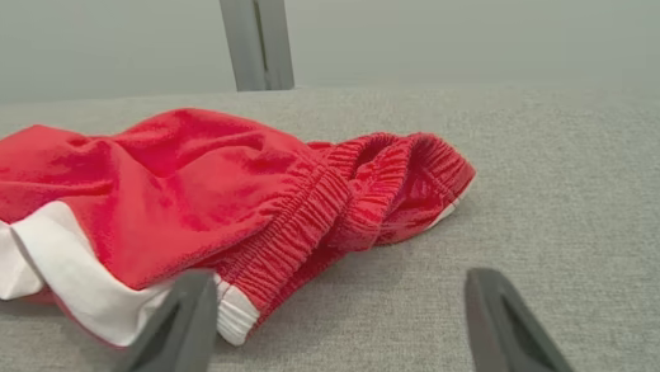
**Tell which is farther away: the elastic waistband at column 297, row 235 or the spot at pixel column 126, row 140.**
The spot at pixel column 126, row 140, it's more distant.

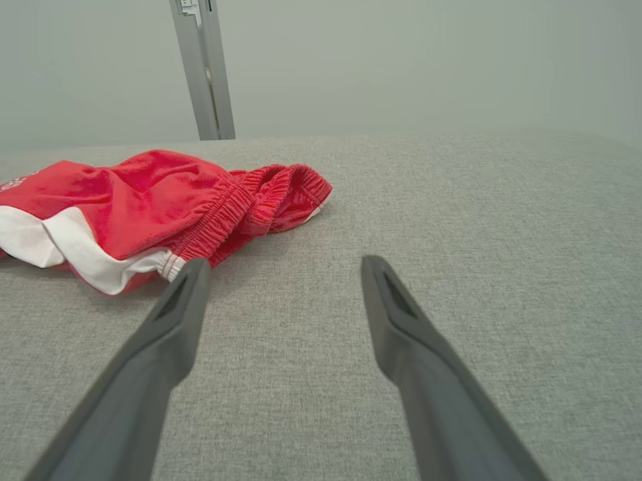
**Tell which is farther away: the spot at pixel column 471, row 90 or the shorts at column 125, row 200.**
The spot at pixel column 471, row 90, it's more distant.

